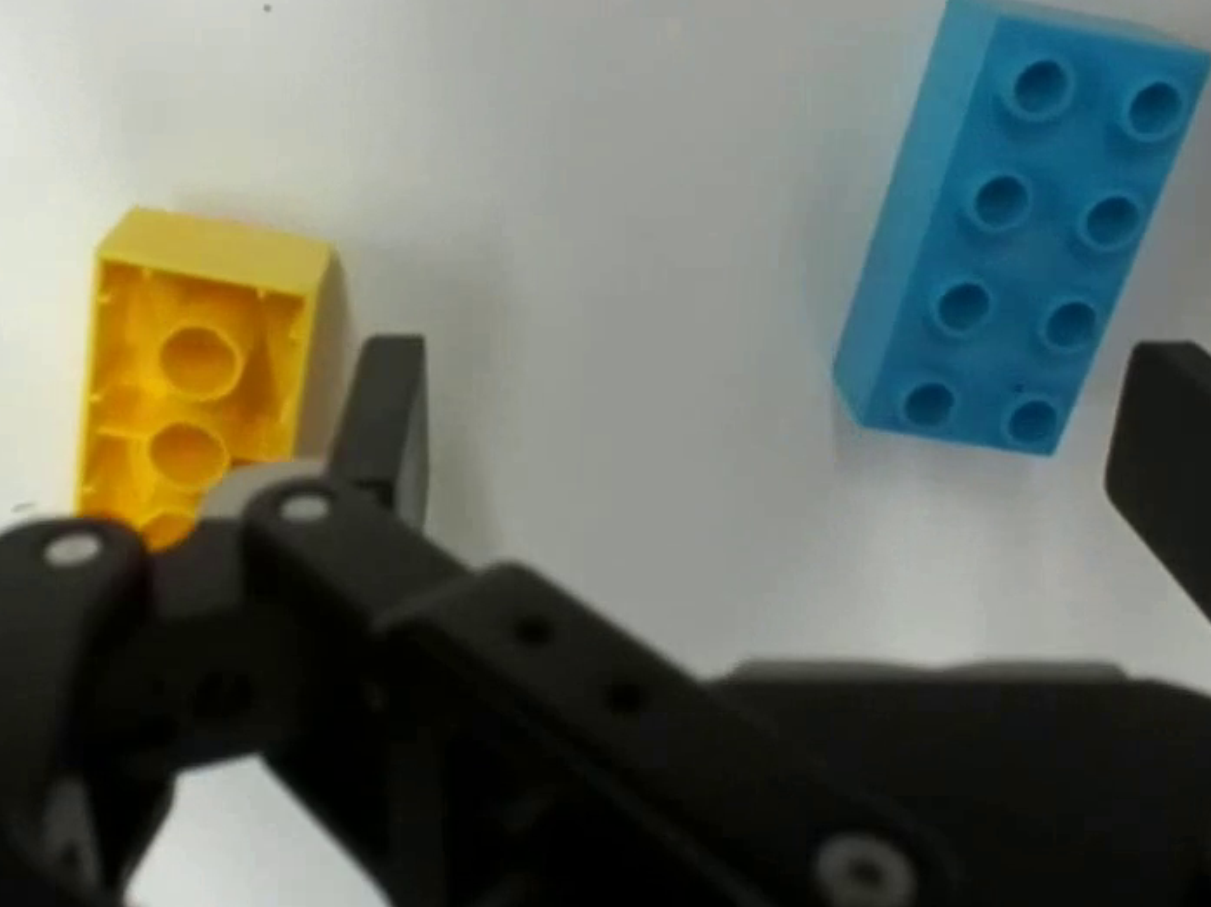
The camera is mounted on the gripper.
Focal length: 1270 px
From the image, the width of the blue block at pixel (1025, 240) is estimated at 1.4 inches.
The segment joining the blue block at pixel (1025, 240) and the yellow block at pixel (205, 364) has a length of 4.7 inches.
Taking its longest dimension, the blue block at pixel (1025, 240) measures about 2.4 inches.
